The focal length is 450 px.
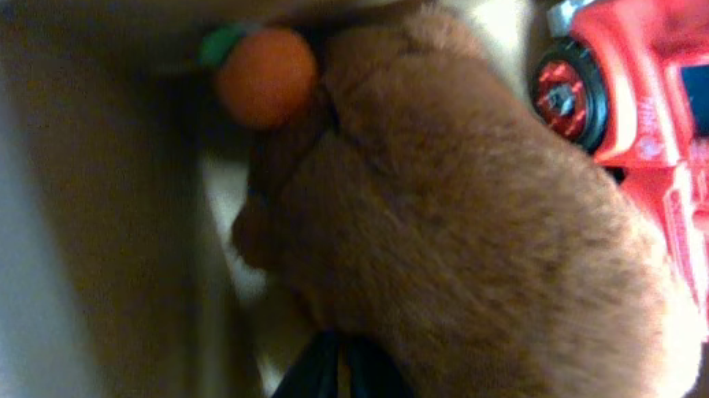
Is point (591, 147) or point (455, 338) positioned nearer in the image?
point (455, 338)

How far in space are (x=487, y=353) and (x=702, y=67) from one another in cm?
7.9

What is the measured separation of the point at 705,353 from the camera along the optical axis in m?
0.173

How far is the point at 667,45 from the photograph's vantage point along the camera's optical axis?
103mm

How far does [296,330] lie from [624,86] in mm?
121

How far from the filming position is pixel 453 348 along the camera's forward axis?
0.081m

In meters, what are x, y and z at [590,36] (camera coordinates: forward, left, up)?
(0.115, -0.060, 0.042)

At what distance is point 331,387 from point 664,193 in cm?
9.6

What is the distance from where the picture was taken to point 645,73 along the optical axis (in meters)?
0.106

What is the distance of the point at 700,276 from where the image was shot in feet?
0.372

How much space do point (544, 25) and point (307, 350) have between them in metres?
0.120

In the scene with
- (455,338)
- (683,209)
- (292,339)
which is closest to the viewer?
(455,338)

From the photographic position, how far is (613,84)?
4.40 inches

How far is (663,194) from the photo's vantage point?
0.113m

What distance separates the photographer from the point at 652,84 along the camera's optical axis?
106 mm

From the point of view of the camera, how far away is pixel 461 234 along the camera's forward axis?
8.5 cm

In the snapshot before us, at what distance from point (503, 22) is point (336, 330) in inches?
4.15

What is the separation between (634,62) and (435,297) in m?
0.076

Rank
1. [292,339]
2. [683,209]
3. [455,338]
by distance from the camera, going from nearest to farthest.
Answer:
[455,338], [683,209], [292,339]

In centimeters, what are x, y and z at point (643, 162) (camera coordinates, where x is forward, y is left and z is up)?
(11.4, -7.3, 0.9)

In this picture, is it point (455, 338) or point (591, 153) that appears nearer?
point (455, 338)

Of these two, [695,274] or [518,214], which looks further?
[695,274]

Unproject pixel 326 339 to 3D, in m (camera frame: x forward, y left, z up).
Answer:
(0.087, 0.006, -0.027)
